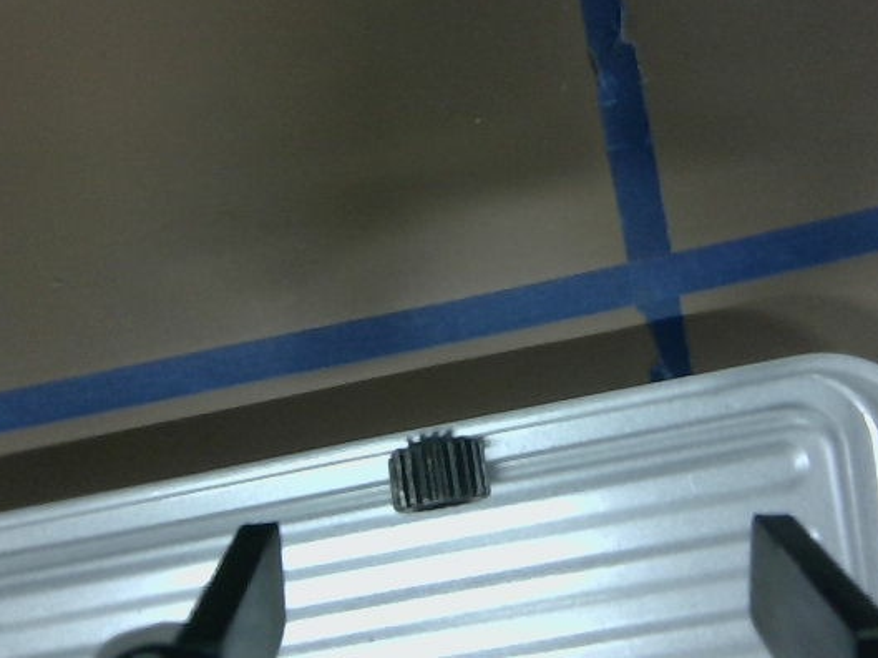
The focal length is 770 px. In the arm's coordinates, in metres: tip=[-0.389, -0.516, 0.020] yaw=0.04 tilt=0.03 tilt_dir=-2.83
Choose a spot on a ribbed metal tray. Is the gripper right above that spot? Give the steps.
Ribbed metal tray: pixel (604, 549)
Spot straight below the gripper: (507, 490)
Offset right in the image: about 0.022 m
Offset up in the image: about -0.015 m
Image right, in the arm's axes = (cos(yaw), sin(yaw)) = (cos(0.04), sin(0.04)) = (0.999, 0.040)
Image up, in the arm's axes = (-sin(yaw), cos(yaw)) = (-0.040, 0.999)
Move = offset right * image right + offset up * image up = 0.022 * (0.999, 0.040) + (-0.015) * (-0.040, 0.999) = (0.023, -0.014) m
Target = tip + move = (-0.389, -0.516) + (0.023, -0.014) = (-0.366, -0.530) m
Distance to move = sqrt(0.023^2 + (-0.014)^2) = 0.027 m
Lined up (within 0.02 m)? 0.027 >= 0.02, so no
